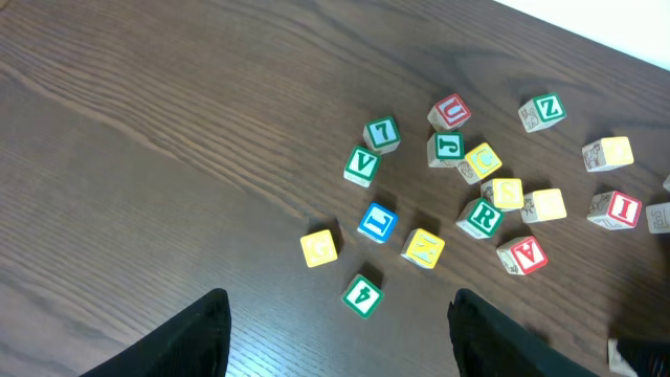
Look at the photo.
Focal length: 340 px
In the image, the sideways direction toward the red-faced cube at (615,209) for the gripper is right.
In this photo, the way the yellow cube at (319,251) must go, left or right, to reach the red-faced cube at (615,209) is right.
